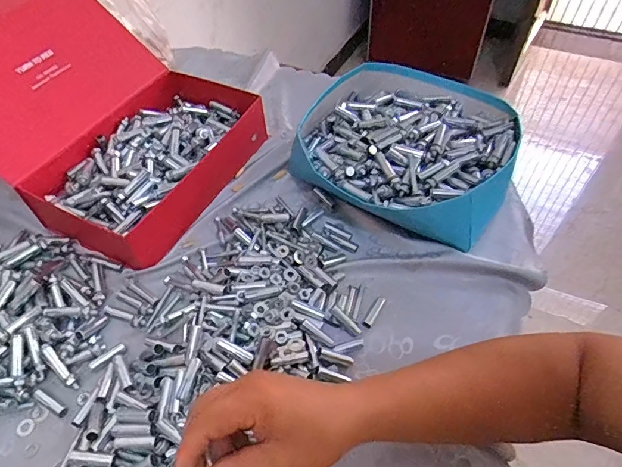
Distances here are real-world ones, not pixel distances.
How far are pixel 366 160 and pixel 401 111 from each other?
13.4cm

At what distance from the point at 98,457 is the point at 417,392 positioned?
28.5 centimetres

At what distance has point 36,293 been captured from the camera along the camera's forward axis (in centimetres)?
49.3

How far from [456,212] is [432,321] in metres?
0.13

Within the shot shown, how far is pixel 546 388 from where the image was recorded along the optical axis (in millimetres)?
354

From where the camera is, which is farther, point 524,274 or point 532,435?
point 524,274

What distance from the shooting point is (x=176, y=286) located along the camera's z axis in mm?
512

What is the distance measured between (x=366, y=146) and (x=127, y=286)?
0.34 meters

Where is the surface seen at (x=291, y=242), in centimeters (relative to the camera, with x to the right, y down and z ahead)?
(-2.4, 1.2, 54.1)

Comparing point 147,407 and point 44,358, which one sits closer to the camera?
point 147,407

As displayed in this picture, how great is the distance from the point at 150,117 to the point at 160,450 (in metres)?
0.47

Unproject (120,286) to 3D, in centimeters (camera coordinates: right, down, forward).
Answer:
(-23.1, 6.5, 52.2)

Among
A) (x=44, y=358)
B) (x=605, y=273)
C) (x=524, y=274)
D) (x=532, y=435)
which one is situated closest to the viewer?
(x=532, y=435)

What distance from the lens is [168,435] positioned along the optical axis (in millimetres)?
382

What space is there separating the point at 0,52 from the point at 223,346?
50.5 cm

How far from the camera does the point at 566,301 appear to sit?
137.8cm

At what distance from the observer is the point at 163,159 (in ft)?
1.88

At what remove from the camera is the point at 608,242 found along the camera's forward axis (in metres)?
1.46

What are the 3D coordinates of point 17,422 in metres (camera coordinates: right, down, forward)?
(-0.291, 0.188, 0.427)

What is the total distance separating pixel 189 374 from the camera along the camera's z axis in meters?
0.41

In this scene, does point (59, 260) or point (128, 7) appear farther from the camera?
point (128, 7)

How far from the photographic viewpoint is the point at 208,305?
47.2 cm

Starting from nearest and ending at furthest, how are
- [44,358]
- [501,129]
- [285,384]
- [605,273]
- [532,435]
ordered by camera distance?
1. [285,384]
2. [532,435]
3. [44,358]
4. [501,129]
5. [605,273]
